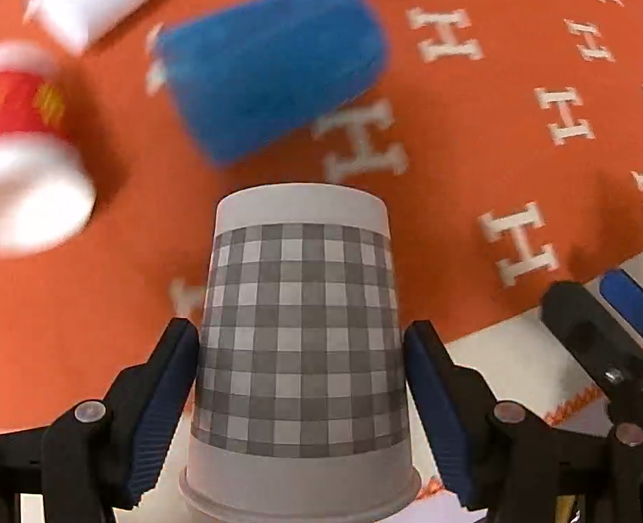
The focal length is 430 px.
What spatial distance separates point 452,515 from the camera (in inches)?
8.34

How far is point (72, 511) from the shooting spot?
2.07 inches

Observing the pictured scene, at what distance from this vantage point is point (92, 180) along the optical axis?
0.197 meters

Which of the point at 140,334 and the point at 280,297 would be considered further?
the point at 140,334

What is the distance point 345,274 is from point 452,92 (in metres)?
0.199

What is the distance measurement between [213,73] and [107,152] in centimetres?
8.4

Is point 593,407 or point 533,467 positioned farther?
point 593,407

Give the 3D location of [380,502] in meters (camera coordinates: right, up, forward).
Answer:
(0.015, -0.061, 0.097)

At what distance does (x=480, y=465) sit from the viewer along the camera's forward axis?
73mm

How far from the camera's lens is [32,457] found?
0.066 metres

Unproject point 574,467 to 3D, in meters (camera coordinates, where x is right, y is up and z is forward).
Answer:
(0.050, -0.042, 0.068)

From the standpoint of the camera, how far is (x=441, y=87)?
255 millimetres

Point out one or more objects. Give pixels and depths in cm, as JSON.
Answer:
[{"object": "red-and-white cup", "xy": [11, 148], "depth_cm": 13.1}, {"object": "grey-and-white checked paper cup", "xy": [300, 353], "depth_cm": 10.3}, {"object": "blue plastic cup", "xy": [272, 70], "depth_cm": 17.0}]

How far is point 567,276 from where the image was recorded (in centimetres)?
25.4

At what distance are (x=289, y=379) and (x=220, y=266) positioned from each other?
3.9 cm

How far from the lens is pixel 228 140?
17.4 cm

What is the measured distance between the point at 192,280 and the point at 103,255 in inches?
1.81

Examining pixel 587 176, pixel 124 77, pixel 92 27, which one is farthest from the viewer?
pixel 587 176
